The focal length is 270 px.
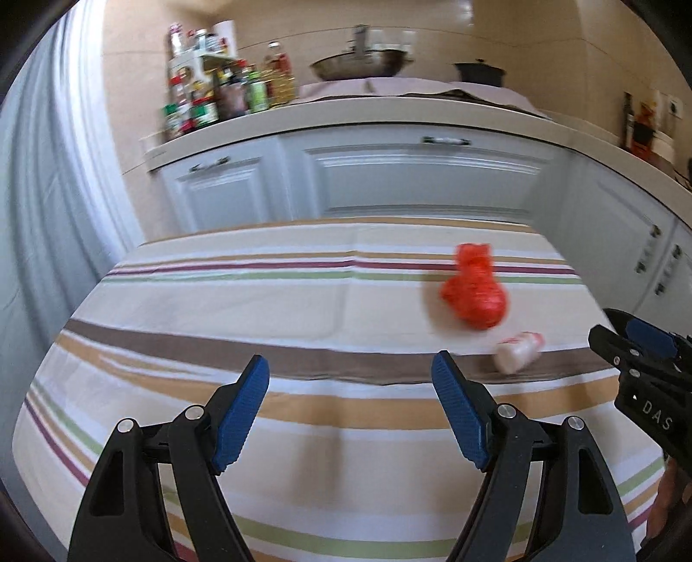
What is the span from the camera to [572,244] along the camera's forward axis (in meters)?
0.568

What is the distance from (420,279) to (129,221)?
0.709 meters

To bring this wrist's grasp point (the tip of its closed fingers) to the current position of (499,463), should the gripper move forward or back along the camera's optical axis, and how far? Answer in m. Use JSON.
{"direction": "back", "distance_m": 0.080}

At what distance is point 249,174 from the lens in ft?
1.941

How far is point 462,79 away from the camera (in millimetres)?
615

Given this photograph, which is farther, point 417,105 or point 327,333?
point 417,105

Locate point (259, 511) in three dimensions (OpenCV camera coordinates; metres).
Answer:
(-0.054, 0.132, 0.111)

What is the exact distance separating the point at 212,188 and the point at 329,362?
2.103ft

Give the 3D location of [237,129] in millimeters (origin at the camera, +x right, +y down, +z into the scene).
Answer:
(-268, -386, 507)

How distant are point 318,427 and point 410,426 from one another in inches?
2.35

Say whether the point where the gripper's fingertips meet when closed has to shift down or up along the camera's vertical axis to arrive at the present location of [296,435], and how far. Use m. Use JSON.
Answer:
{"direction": "down", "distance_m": 0.059}

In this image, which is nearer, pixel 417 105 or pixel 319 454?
pixel 319 454

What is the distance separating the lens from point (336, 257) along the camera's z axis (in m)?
0.307

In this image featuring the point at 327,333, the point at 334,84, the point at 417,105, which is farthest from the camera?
the point at 334,84

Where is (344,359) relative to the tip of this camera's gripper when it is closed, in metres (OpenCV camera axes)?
(-0.004, 0.018, 0.068)

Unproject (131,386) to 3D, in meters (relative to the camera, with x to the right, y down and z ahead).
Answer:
(-0.207, 0.091, 0.176)

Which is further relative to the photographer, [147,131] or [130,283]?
[147,131]

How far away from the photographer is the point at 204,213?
2.172 ft

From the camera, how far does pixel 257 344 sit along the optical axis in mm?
214

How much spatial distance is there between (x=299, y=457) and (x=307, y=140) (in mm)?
613

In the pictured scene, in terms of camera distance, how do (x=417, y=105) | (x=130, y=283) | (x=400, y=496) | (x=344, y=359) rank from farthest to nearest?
(x=417, y=105) > (x=130, y=283) > (x=344, y=359) > (x=400, y=496)

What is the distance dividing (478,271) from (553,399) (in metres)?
0.124

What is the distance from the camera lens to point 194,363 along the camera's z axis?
0.652 ft

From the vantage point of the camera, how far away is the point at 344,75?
0.591 m

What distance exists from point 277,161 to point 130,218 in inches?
16.79

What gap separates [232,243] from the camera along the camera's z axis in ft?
1.184

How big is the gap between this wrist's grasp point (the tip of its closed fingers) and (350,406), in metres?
0.057
